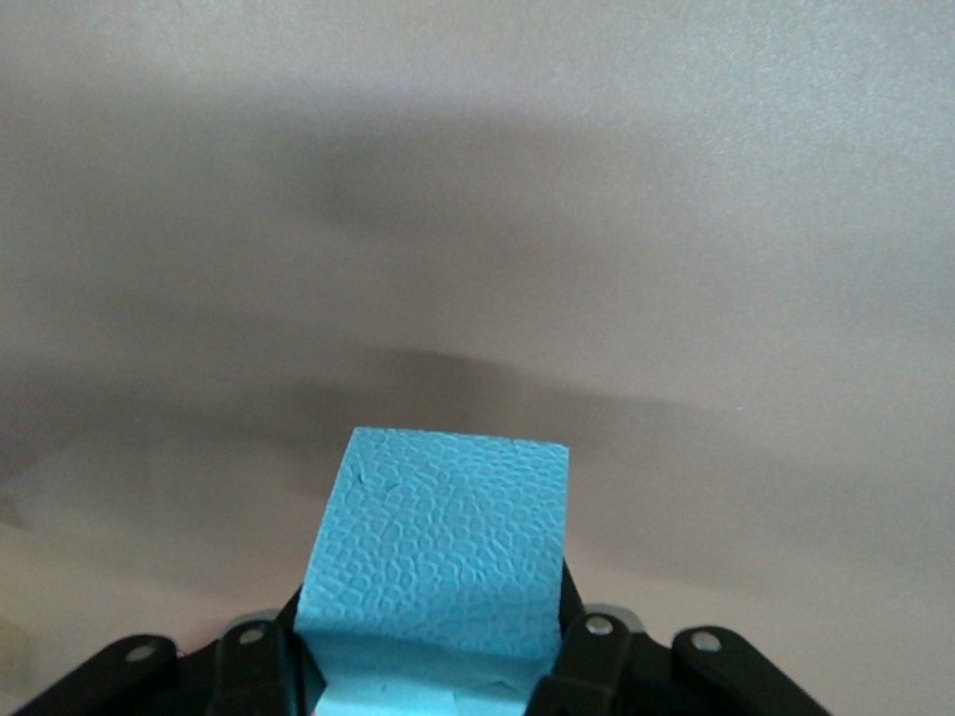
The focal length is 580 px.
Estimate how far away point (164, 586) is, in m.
0.316
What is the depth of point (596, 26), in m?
0.177
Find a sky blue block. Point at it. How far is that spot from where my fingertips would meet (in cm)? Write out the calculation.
Where the fingertips would meet: at (442, 570), depth ≈ 16.4 cm
Sky blue block: at (429, 603), depth ≈ 11.7 cm
Forward = object depth − fingertip depth = 11.7 − 16.4 = -4.7 cm
Right of the fingertips ≈ 0.0 cm
Down from the fingertips ≈ -1.0 cm
Distance = √(forward² + right² + down²) = √((-4.7)² + 0.0² + (-1.0)²) = 4.8 cm
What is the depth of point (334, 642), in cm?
11.6
